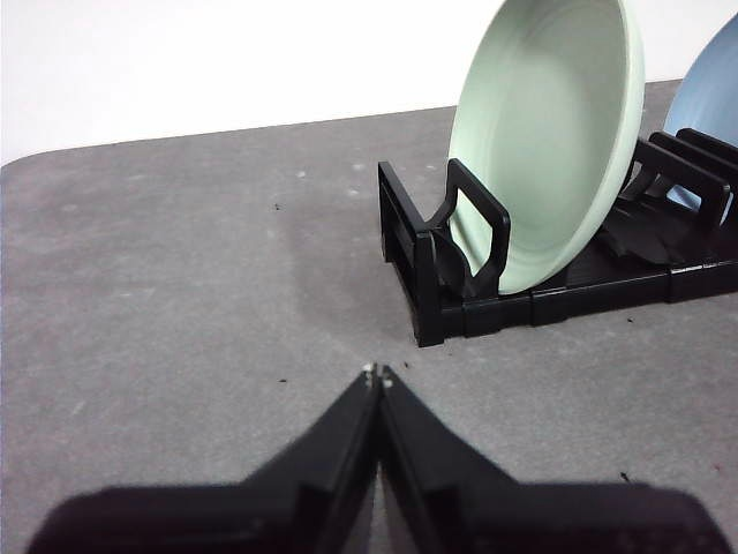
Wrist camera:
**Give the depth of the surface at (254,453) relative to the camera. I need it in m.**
It's about 0.258 meters away.

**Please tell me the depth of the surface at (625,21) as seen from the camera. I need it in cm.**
The surface at (625,21) sits about 23.6 centimeters away.

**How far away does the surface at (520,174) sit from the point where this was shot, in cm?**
About 35.0 centimeters from the camera.

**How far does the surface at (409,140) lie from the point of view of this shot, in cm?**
Around 62.6 centimeters.

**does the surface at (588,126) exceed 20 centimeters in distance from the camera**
yes

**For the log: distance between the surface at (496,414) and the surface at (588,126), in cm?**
Close to 16.4 centimeters.

